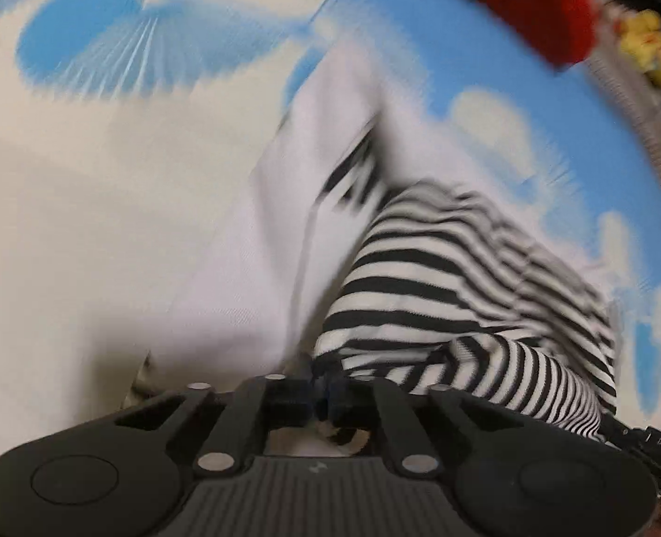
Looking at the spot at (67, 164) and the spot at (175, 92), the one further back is the spot at (175, 92).
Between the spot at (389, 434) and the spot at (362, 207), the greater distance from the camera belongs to the spot at (362, 207).
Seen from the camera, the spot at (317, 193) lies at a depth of 23.0 cm.
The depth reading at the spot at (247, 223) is 21.4 cm.
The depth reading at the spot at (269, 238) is 21.5 cm.
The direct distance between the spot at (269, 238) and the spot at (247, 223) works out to 1.7 cm.
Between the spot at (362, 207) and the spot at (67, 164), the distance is 20.9 cm.
